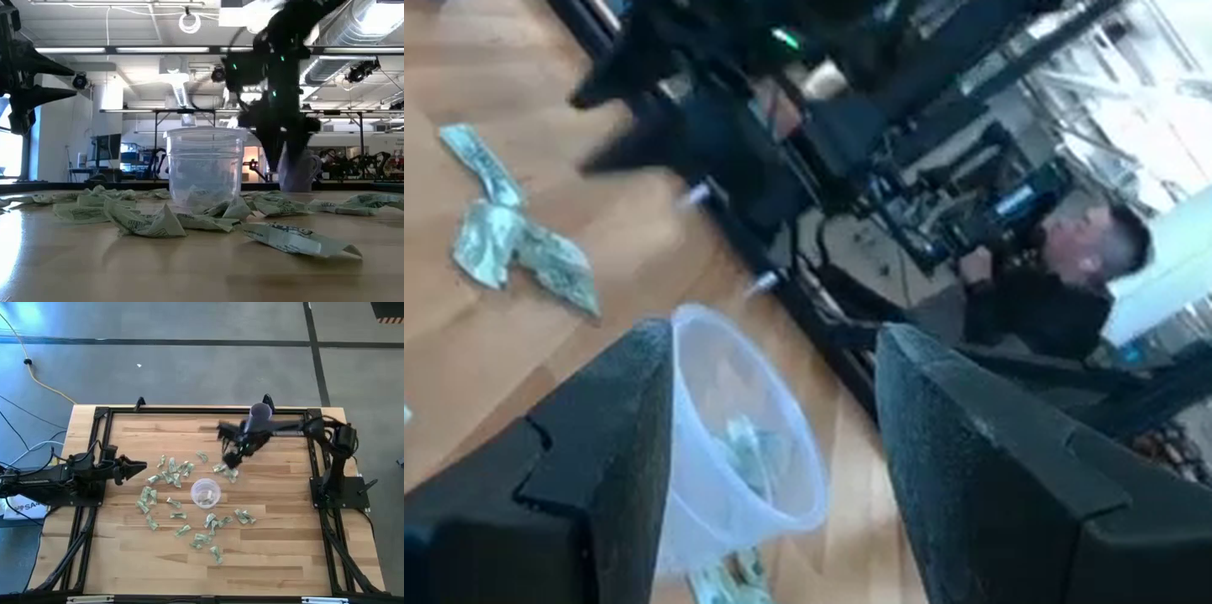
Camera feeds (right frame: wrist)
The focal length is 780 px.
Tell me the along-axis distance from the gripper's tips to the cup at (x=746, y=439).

22.7 cm

